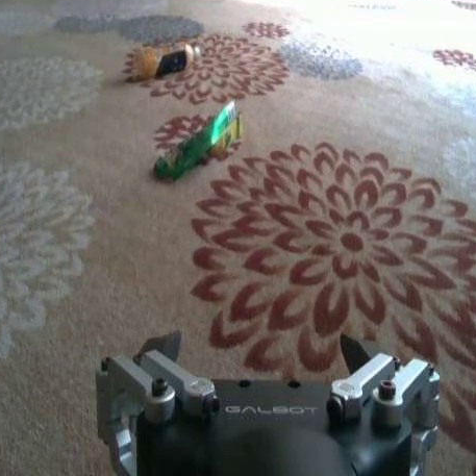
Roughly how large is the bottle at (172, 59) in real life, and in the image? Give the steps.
Real size ≈ 21.6 cm
Endpoints: (134, 64), (199, 56)
Size in pixels = √((199 − 134)² + (64 − 56)²) = 65 px
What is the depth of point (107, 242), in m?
0.566
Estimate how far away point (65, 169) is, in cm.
70.3
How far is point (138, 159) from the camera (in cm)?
73.8
